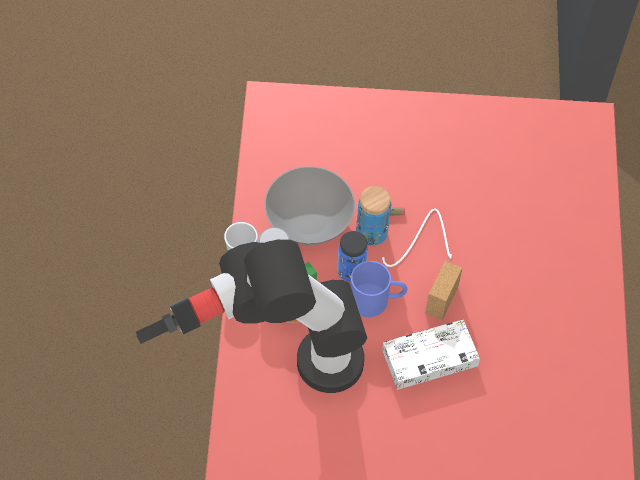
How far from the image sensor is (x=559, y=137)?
323.0cm

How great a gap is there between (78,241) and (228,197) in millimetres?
431

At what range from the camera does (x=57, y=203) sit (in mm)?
3992

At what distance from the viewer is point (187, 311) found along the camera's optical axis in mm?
2590

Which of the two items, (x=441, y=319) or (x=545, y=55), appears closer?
(x=441, y=319)

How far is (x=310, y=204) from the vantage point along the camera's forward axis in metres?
3.121

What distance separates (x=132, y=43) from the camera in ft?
14.043

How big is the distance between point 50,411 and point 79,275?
0.400 m

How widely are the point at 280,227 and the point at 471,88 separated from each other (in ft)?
4.385

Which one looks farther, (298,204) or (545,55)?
(545,55)

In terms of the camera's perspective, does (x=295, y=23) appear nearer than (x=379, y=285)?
No

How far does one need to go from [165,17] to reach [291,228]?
1459mm

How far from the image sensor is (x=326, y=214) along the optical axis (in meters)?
3.109

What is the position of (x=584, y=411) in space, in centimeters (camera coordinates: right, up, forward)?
(53.1, -34.5, 289.3)

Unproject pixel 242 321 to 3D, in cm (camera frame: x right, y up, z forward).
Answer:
(-14.2, -14.9, 263.7)

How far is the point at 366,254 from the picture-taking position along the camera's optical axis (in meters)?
2.959

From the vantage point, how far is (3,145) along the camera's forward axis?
4086 mm

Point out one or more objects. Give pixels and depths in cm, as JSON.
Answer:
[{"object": "box", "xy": [430, 354], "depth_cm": 290.8}, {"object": "bowl", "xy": [310, 204], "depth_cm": 312.1}]
